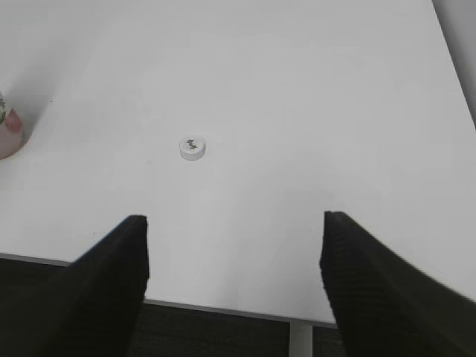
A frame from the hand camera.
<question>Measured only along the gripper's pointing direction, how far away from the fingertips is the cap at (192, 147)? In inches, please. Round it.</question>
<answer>12 in</answer>
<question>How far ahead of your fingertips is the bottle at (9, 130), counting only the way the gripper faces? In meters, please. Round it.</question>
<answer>0.30 m</answer>
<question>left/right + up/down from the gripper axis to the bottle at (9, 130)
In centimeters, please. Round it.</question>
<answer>25 cm to the left / 6 cm down</answer>
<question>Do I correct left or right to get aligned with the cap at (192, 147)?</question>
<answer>left</answer>
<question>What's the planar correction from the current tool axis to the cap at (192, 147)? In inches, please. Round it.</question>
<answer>2 in to the left / 3 in down</answer>
